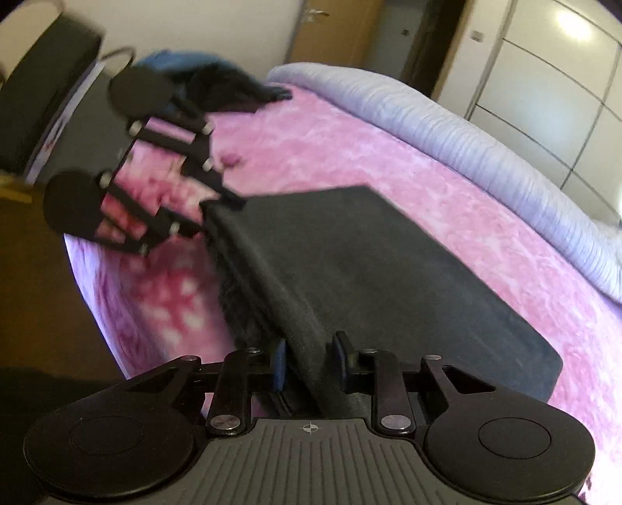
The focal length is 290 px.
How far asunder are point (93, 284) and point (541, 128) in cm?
233.8

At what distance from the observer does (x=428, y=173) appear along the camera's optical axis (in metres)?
0.624

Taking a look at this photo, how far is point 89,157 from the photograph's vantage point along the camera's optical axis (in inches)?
5.08

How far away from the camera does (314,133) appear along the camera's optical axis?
1.951 feet

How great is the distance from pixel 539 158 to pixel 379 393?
2.258 metres

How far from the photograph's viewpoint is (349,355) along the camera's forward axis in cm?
10.7

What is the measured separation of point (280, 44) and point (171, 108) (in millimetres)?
2008

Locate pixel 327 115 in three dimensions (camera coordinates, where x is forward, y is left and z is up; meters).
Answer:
(0.755, -0.047, 0.447)

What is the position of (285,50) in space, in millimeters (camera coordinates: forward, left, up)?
(1615, 183, 1548)

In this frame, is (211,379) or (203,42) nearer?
(211,379)

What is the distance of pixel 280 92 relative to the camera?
71.3 cm

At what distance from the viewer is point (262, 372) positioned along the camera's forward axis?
90 millimetres

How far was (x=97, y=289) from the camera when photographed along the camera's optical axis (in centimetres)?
20.7

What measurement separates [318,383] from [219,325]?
0.318 ft

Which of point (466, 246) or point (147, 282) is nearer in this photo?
point (147, 282)

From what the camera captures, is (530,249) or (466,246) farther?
(530,249)

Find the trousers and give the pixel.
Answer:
[388, 265]

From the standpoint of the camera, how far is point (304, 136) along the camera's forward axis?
554 millimetres
